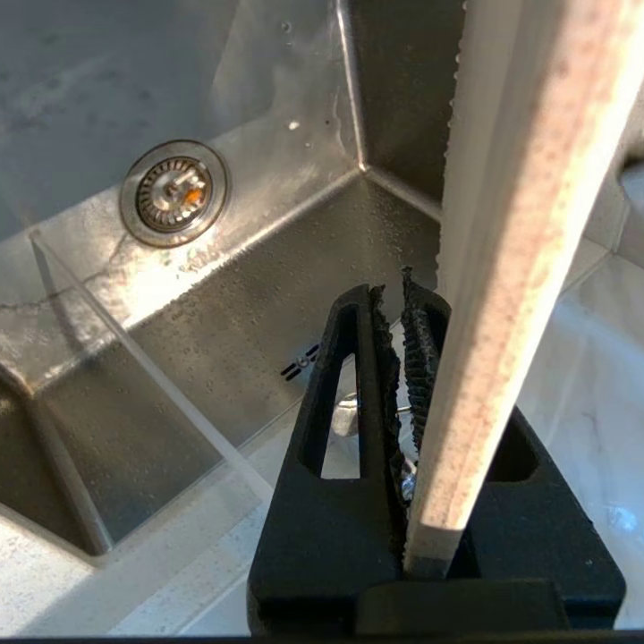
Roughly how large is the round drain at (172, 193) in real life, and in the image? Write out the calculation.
Actual size: about 11.8 cm
Endpoints: (141, 241), (205, 145)
Apparent size = sqrt((205 - 141)^2 + (241 - 145)^2) = 115 px
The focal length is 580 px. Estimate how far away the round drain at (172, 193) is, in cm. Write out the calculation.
Depth = focal length * actual size / apparent size = 580 * 11.8 / 115 = 59.5 cm
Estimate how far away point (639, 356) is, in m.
0.710
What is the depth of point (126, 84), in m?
0.492
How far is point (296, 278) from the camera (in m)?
0.658
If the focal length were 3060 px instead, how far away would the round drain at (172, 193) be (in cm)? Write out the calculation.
Depth = focal length * actual size / apparent size = 3060 * 11.8 / 115 = 314.0 cm
